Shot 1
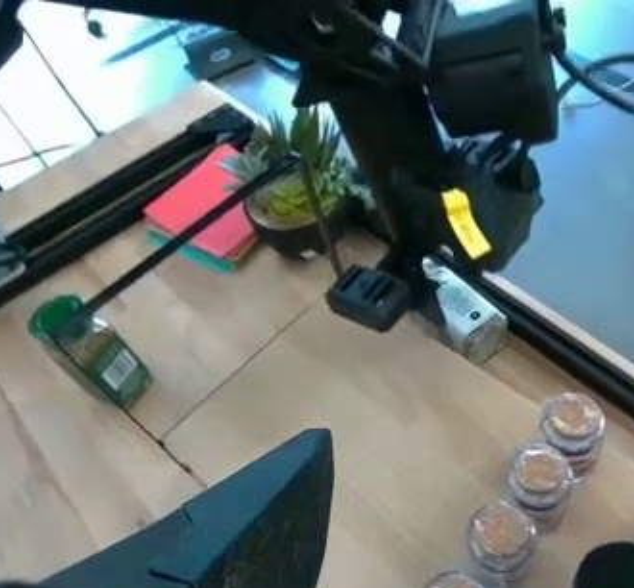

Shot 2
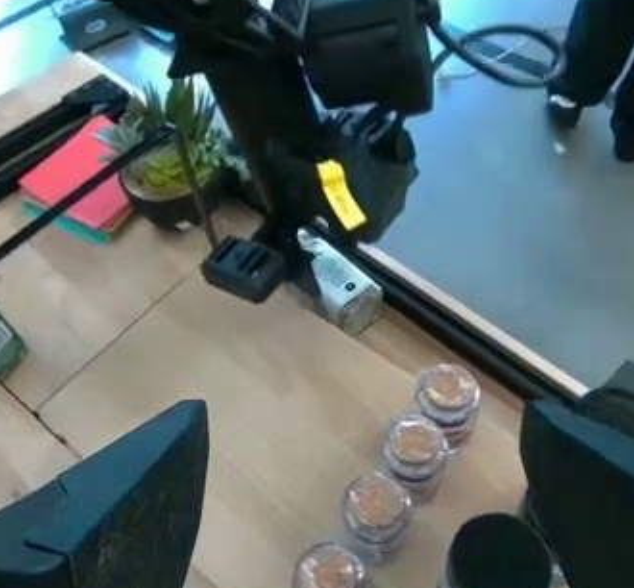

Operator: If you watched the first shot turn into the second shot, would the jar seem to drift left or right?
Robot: left
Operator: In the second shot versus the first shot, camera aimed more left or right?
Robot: right
